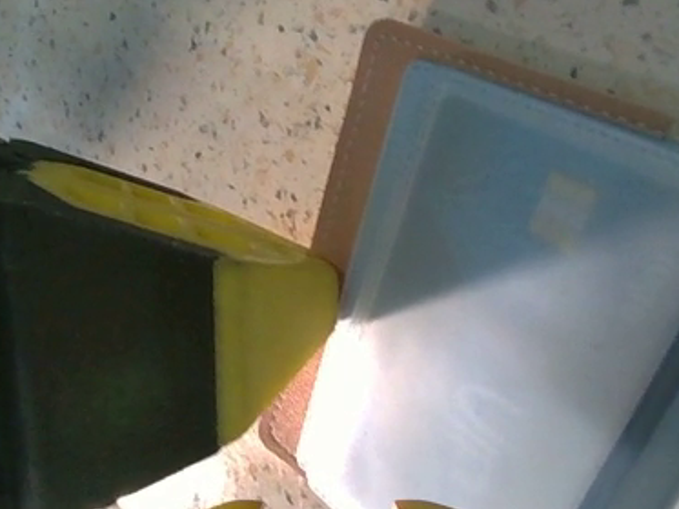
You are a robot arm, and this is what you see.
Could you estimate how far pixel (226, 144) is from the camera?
7.0 in
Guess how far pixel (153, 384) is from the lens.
4.5 in
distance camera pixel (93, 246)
4.2 in
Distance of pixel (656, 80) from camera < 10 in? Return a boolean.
true
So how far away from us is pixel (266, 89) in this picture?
6.6 in
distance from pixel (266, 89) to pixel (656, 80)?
3.4 in
